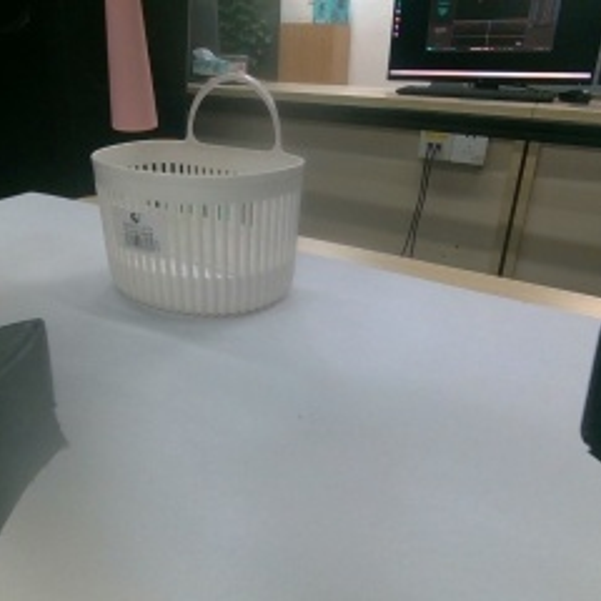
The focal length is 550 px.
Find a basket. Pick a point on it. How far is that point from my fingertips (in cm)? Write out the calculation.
Where the fingertips would meet: pixel (310, 331), depth ~ 11.2 cm
Basket: pixel (199, 226), depth ~ 34.8 cm
Forward = object depth - fingertip depth = 34.8 - 11.2 = 23.6 cm
Right of the fingertips ~ -5.2 cm
Down from the fingertips ~ -5.3 cm
Total distance = sqrt(forward**2 + right**2 + down**2) = sqrt(23.6**2 + (-5.2)**2 + (-5.3)**2) = 24.7 cm
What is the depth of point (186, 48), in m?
1.348
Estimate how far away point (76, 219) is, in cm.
59.6
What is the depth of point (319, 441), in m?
0.263
